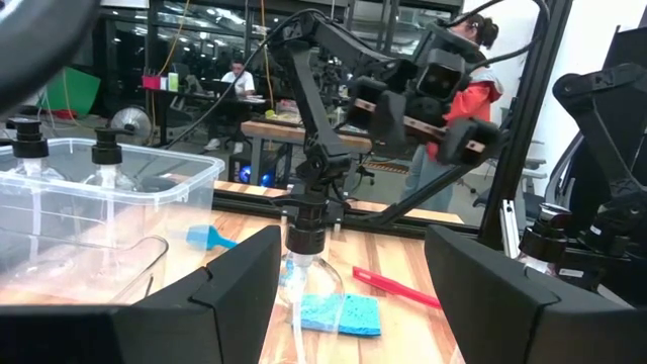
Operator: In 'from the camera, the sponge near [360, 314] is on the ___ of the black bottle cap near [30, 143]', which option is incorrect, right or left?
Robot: Left.
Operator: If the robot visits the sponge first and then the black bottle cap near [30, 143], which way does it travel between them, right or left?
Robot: Left.
